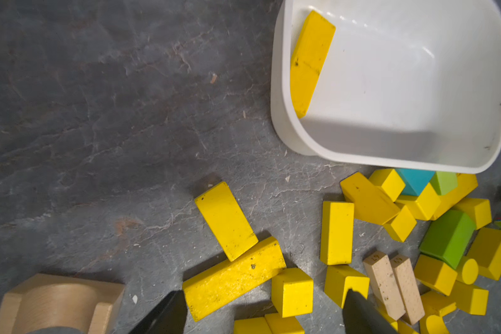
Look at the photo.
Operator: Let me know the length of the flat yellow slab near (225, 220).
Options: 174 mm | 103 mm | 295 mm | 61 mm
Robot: 61 mm
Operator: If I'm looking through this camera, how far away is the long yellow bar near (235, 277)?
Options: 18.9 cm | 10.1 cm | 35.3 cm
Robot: 18.9 cm
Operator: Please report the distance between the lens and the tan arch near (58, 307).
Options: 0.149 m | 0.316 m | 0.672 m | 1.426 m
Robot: 0.149 m
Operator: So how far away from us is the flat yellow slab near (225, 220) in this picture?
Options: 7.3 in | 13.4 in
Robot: 7.3 in
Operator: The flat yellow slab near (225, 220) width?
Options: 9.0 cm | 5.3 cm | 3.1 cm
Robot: 3.1 cm
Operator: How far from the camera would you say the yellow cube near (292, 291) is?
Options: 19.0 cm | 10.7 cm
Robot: 19.0 cm
